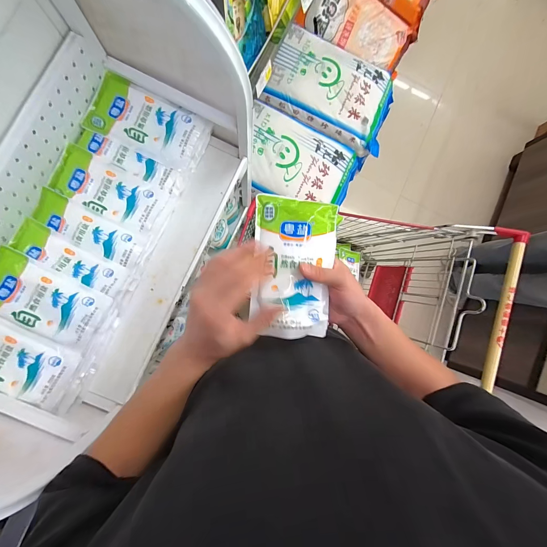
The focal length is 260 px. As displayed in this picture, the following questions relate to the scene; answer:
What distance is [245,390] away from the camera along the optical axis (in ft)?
1.306

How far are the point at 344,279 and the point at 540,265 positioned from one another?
50.96 inches

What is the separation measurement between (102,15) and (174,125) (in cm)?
16.7

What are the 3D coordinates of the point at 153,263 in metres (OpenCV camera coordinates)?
(-0.238, -0.019, 0.509)

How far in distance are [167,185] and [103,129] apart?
0.145m

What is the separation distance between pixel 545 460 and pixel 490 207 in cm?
206.3

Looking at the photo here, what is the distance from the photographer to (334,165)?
1.027 meters

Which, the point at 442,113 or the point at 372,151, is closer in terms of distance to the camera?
the point at 372,151

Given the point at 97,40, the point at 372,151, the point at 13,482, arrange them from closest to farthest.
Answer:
the point at 13,482 < the point at 97,40 < the point at 372,151

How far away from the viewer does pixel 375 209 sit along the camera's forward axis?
1.830m

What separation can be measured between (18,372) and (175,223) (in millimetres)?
348

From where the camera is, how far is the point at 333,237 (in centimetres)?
36.0

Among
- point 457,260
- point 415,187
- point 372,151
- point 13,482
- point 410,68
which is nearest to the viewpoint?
point 13,482

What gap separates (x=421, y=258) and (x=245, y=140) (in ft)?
2.385

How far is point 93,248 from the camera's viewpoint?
44.3 cm

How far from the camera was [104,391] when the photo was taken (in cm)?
51.1

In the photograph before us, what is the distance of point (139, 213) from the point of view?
461mm

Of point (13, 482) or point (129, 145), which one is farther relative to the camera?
point (129, 145)

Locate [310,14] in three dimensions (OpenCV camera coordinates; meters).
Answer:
(0.163, -1.142, 1.129)

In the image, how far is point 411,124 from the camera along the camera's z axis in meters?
1.592

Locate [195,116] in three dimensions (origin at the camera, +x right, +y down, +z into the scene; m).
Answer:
(-0.146, -0.292, 0.477)

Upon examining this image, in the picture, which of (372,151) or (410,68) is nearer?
(372,151)

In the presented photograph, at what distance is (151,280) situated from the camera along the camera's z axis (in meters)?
0.516
